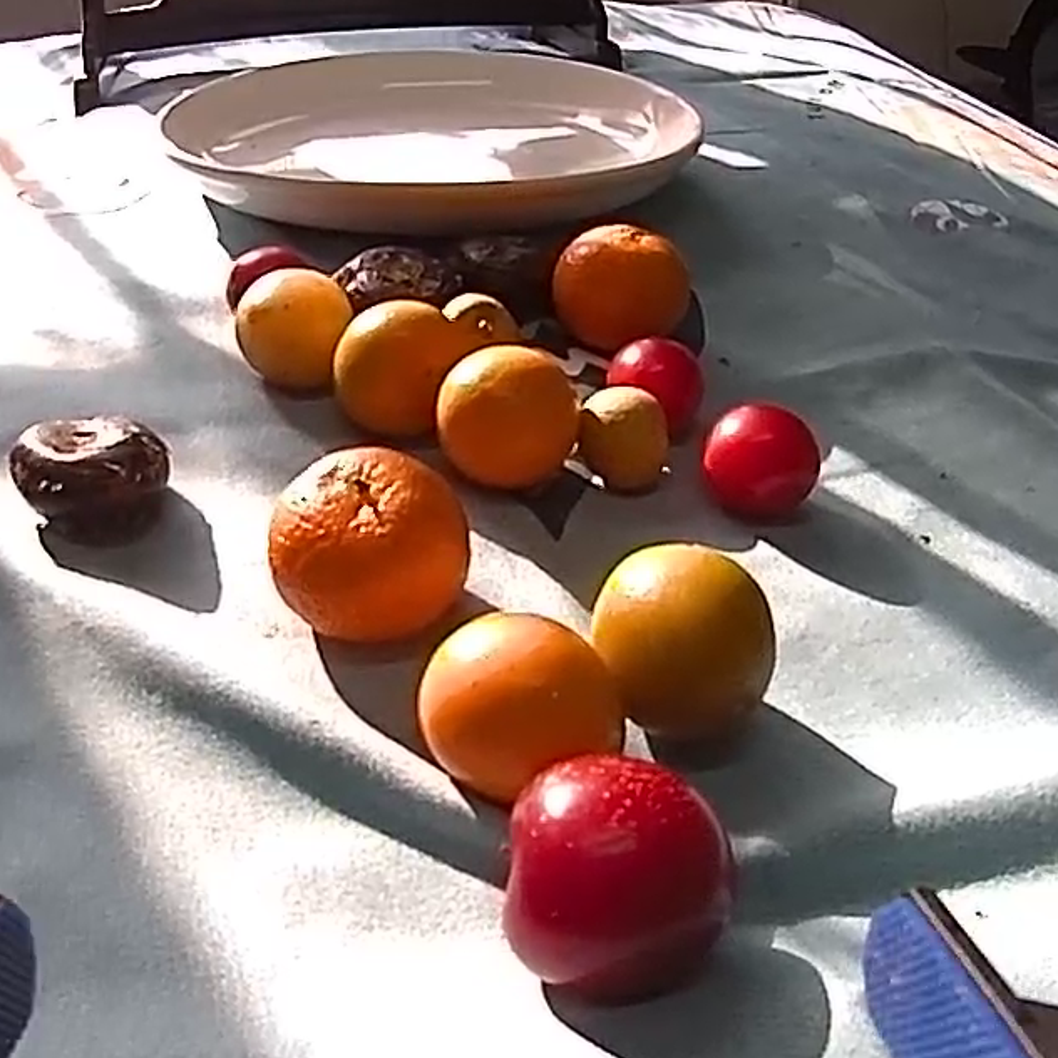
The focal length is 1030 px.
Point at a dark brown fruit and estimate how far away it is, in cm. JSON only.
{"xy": [87, 472], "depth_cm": 24.4}
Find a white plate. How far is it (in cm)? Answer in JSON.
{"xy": [347, 139], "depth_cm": 48.1}
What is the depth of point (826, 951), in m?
0.160
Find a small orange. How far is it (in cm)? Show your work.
Position in the image: (365, 533)
Opposite edges: (268, 544), (469, 544)
Span in pixels = 469 - 268 = 201 px
True span: about 4.3 cm
Depth = focal length * true span / span in pixels = 1030 * 4.3 / 201 = 22.0 cm
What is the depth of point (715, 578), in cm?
19.6
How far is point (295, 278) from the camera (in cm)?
29.6
